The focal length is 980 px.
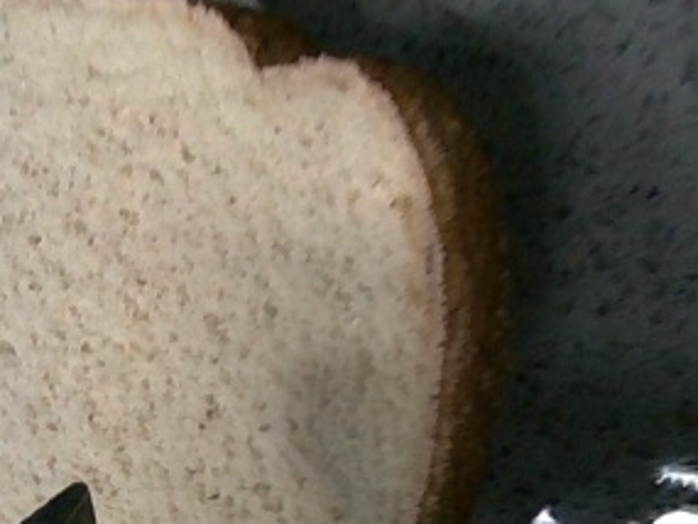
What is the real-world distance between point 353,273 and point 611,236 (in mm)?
44

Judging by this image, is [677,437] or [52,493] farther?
[52,493]

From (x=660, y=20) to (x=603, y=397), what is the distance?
0.056 metres

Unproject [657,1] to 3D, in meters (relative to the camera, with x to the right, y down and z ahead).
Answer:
(0.045, -0.038, 0.140)

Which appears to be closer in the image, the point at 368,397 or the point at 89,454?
the point at 368,397

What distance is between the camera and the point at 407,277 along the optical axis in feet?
0.382

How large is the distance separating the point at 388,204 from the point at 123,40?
0.052 meters

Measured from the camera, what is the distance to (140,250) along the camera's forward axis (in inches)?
5.74

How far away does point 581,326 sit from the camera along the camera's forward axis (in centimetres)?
14.6

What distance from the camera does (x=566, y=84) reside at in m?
0.146

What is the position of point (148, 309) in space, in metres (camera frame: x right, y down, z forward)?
(-0.030, 0.007, 0.146)

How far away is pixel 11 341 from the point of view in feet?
0.552

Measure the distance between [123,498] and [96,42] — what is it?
6.9 cm

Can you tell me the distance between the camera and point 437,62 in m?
0.156

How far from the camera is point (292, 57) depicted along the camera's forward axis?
0.134 meters

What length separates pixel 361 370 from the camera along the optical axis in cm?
12.2

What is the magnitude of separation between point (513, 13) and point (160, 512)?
0.302ft

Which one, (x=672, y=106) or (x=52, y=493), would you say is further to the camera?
(x=52, y=493)

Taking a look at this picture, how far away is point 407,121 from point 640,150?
4.5 cm

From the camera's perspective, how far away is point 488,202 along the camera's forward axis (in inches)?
4.73

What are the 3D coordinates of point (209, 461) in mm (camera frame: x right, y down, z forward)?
(-20, 28, 138)
